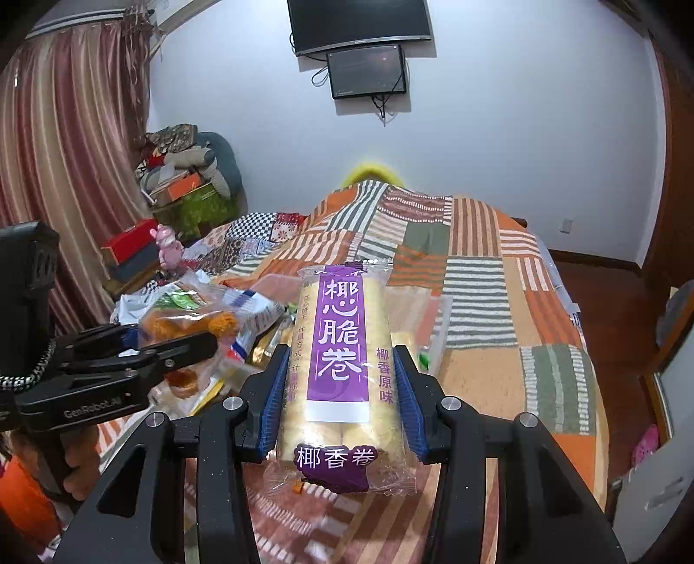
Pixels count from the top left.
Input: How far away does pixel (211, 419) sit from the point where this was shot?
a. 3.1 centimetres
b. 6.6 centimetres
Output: b
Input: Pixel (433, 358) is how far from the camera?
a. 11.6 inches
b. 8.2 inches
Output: b
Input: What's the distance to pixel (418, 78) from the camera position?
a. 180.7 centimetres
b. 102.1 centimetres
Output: b
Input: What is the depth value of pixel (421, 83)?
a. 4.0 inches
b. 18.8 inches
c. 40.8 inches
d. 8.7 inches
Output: c
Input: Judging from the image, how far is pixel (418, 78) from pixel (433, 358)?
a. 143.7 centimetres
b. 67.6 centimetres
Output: a
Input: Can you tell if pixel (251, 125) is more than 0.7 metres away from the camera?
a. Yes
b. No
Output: a
